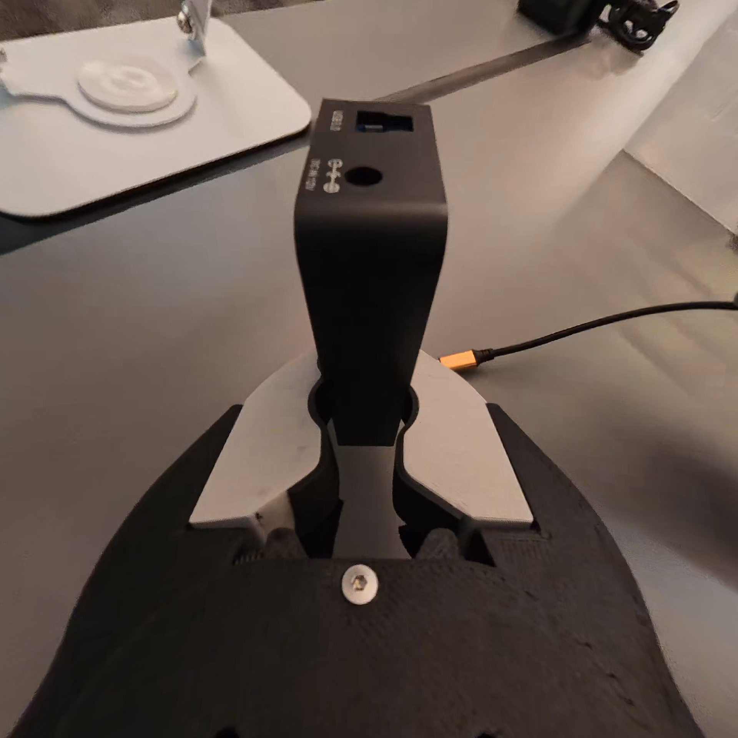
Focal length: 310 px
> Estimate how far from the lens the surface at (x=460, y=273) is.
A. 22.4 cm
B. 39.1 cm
A
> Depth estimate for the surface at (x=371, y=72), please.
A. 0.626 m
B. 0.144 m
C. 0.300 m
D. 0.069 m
C
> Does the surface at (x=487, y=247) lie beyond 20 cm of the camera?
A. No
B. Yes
B
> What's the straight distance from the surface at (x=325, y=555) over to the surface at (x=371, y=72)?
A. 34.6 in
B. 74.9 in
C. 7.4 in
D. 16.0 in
D
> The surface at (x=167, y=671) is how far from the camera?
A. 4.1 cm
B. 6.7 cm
A
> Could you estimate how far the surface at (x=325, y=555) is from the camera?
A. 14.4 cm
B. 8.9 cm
A
